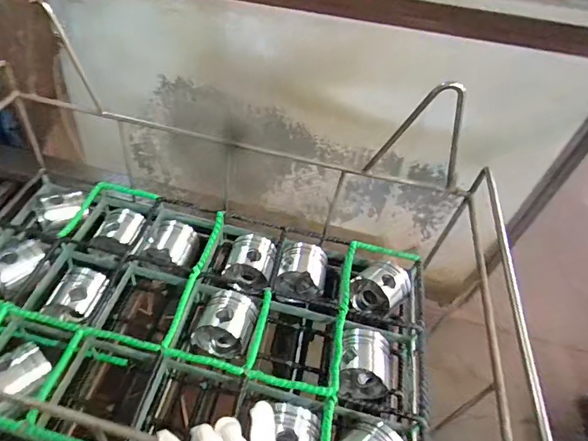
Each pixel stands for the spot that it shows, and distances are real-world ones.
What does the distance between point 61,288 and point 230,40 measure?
845 mm

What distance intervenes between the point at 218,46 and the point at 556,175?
1083 millimetres

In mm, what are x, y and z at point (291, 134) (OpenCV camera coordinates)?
(-14, -266, 1346)

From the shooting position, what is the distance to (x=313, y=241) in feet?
2.781

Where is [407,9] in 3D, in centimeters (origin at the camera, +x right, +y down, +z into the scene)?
(30.6, -57.8, 123.2)

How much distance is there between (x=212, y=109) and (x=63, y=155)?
0.477 meters

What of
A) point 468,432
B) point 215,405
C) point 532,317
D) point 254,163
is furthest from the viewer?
point 532,317

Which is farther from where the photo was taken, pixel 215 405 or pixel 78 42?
pixel 78 42

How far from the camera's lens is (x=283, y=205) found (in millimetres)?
1538

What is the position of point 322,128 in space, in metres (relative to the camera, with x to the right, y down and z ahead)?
(0.082, -0.285, 1.350)

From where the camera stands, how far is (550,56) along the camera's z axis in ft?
3.772

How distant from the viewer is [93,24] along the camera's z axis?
120.0 cm

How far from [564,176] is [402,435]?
1.056 m

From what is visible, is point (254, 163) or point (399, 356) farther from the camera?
point (254, 163)

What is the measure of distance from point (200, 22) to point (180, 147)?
445 millimetres

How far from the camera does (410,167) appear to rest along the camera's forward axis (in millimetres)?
1418

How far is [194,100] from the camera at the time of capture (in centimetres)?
134.2

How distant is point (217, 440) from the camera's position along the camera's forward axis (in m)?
0.370

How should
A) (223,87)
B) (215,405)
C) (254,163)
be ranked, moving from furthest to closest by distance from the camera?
(254,163), (223,87), (215,405)

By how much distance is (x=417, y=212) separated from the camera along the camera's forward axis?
150.4 centimetres

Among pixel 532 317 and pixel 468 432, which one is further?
pixel 532 317

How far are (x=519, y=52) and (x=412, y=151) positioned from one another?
367 mm

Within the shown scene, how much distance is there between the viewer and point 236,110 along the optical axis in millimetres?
1344
